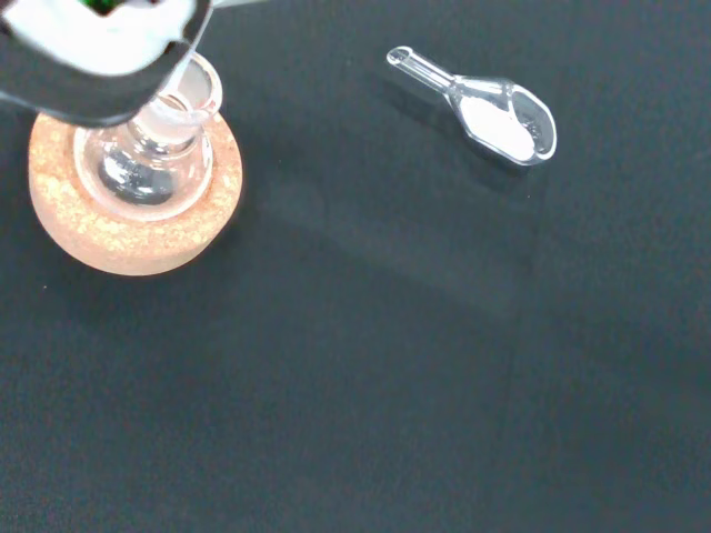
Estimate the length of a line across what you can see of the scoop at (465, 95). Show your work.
Real size ≈ 10.7 cm
Edge pixels: (391, 50), (554, 148)
Size in the image = sqrt((554 - 391)^2 + (148 - 50)^2) = 190 px
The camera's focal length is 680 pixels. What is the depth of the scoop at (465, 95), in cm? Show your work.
Depth = focal length * real size / size in the image = 680 * 10.7 / 190 = 38.3 cm
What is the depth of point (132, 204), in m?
0.257
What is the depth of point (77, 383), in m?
0.261
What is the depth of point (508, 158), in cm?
37.9
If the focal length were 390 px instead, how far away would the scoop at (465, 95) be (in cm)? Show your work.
Depth = focal length * real size / size in the image = 390 * 10.7 / 190 = 22.0 cm
